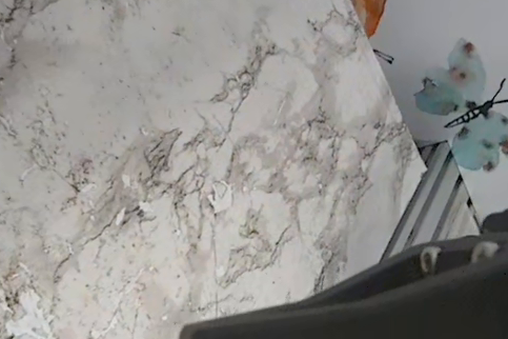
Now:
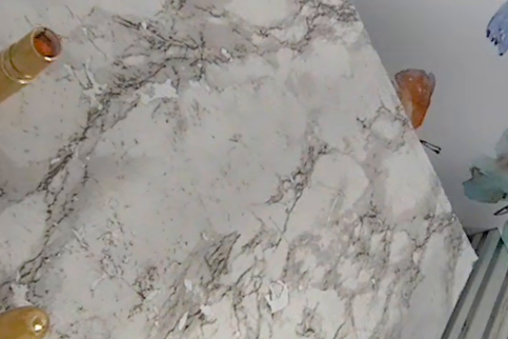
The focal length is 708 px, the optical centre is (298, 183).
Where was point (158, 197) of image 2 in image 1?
[93, 87]
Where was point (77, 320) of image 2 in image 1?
[5, 210]
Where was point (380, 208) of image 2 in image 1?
[329, 114]
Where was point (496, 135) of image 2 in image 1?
[450, 45]
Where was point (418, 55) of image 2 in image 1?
out of view
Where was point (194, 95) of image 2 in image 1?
out of view
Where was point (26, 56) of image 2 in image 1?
out of view
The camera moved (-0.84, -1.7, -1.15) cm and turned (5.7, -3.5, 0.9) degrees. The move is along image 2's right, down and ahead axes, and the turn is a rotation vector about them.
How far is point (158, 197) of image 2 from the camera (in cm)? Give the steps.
Match in image 1: (93, 87)
Lens distortion: small, but non-square pixels can throw off triangulation
Depth by eye ≈ 43.5 cm
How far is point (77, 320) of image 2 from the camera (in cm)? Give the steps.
Match in image 1: (5, 210)
Lens distortion: small, but non-square pixels can throw off triangulation
Depth by eye ≈ 37.1 cm
